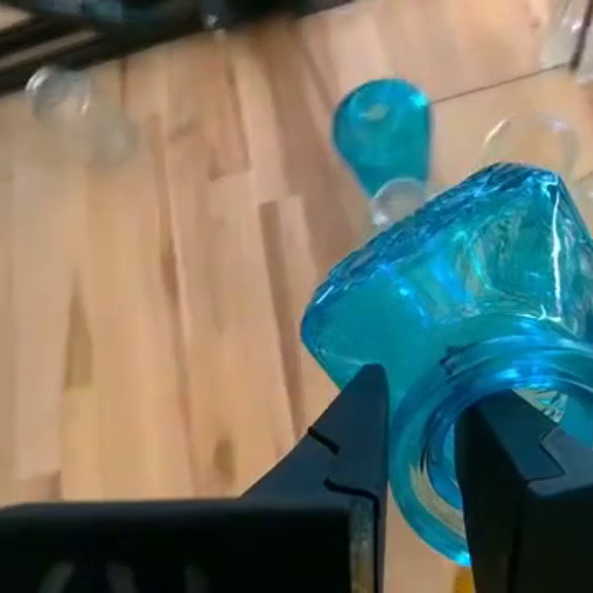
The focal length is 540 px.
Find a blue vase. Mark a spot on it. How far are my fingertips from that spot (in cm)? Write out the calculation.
Where the fingertips would meet: pixel (415, 387), depth ≈ 10.9 cm
Blue vase: pixel (381, 117), depth ≈ 35.0 cm
Ahead = object depth - fingertip depth = 35.0 - 10.9 = 24.1 cm
Right of the fingertips ≈ 0.1 cm
Down from the fingertips ≈ -13.5 cm
Total distance = sqrt(ahead^2 + right^2 + down^2) = sqrt(24.1^2 + 0.1^2 + (-13.5)^2) = 27.6 cm
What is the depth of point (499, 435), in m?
0.07
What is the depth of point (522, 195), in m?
0.11
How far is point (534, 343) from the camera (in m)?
0.10
